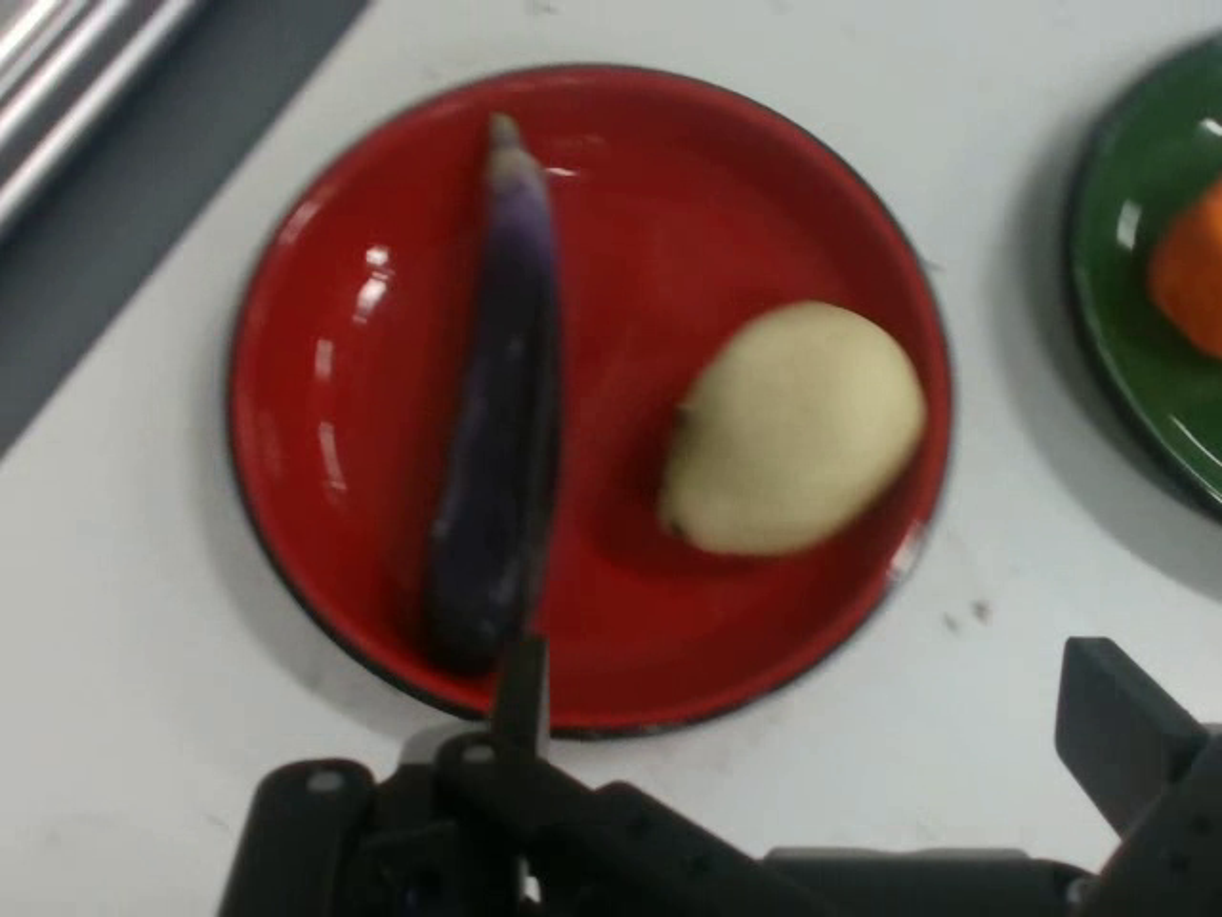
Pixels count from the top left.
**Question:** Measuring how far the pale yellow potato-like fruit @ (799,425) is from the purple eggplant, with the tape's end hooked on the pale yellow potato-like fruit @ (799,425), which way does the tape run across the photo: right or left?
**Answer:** left

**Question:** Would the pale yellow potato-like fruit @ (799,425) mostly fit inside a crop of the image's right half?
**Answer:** yes

